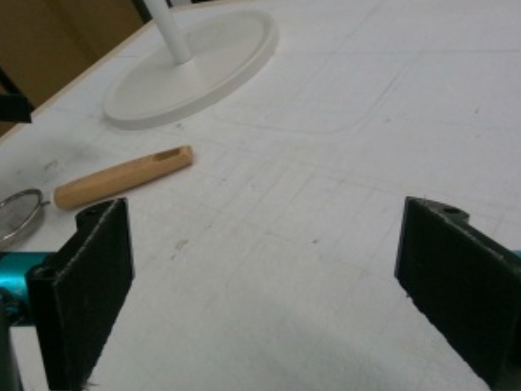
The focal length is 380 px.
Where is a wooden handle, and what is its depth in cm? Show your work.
Location: (113, 179)
Edges: (55, 200), (191, 152)
Size in pixels = √((191 − 55)² + (200 − 152)²) = 144 px
Real size ≈ 11.8 cm
Distance from the camera = focal length × real size ÷ size in pixels = 380 × 11.8 ÷ 144 = 31.1 cm
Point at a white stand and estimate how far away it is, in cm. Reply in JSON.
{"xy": [178, 80], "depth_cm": 38.9}
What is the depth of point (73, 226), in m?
0.30
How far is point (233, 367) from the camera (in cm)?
16.6
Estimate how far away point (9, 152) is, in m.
0.48
